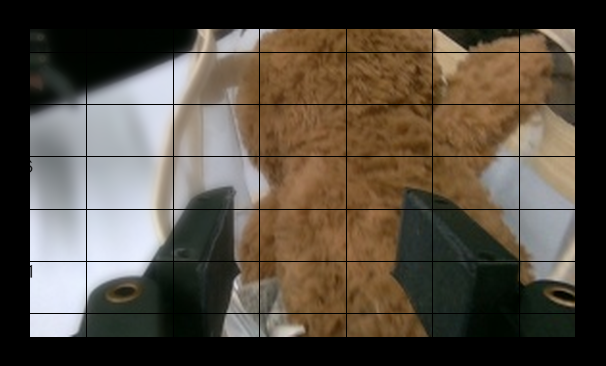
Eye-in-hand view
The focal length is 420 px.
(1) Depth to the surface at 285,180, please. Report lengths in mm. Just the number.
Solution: 239
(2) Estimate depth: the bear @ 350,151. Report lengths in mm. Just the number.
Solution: 207
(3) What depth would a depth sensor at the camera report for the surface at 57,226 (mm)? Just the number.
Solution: 408
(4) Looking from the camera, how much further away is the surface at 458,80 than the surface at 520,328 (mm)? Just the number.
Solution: 172
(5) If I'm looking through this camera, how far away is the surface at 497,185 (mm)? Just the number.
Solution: 383
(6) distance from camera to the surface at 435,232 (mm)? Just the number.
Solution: 86
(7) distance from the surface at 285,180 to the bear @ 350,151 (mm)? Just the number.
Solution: 48
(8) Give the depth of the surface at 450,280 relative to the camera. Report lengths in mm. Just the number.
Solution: 79
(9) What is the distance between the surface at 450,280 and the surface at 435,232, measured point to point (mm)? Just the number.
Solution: 11
